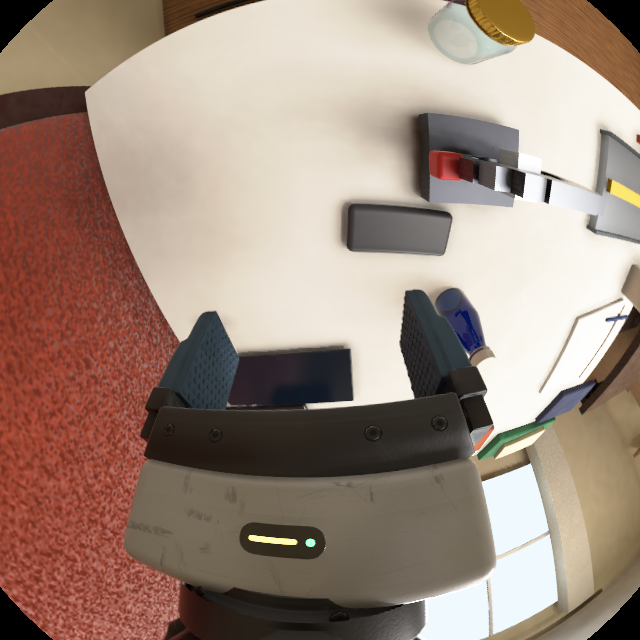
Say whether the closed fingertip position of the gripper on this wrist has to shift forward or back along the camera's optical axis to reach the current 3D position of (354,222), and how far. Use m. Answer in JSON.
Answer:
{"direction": "forward", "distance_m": 0.133}

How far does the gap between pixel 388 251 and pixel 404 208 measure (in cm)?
5.6

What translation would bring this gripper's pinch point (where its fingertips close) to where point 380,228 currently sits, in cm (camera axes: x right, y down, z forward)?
(7.3, -10.9, 13.6)

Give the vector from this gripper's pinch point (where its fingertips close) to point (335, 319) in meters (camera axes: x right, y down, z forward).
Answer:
(0.028, -0.005, 0.247)

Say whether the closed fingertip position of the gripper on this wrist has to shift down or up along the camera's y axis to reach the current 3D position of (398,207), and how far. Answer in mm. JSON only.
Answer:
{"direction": "up", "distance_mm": 131}

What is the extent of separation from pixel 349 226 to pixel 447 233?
4.79 inches

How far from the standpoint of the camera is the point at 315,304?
361 mm

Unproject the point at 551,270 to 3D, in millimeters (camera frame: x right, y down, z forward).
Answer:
(405, -87, 301)

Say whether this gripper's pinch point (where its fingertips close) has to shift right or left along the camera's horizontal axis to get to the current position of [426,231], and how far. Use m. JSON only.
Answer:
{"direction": "right", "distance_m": 0.130}

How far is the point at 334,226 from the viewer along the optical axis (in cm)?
28.5

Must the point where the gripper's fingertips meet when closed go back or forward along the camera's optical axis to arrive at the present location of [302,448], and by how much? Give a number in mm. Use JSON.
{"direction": "back", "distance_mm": 74}

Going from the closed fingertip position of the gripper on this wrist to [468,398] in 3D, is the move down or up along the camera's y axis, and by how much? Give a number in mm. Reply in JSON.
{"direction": "down", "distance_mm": 20}

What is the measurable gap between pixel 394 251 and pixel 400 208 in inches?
2.12

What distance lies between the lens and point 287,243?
300 millimetres

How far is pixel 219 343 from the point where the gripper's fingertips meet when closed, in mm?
49

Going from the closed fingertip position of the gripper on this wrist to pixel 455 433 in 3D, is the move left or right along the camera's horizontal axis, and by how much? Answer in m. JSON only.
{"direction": "right", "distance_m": 0.039}

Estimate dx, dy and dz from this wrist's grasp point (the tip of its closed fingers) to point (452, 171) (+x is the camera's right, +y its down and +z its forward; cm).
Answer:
(10.0, -11.2, 1.1)

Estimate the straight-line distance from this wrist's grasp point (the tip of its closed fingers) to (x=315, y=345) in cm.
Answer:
28.6

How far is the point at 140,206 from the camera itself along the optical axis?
254 mm

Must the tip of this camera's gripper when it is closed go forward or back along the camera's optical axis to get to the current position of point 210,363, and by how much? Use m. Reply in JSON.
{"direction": "back", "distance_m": 0.020}
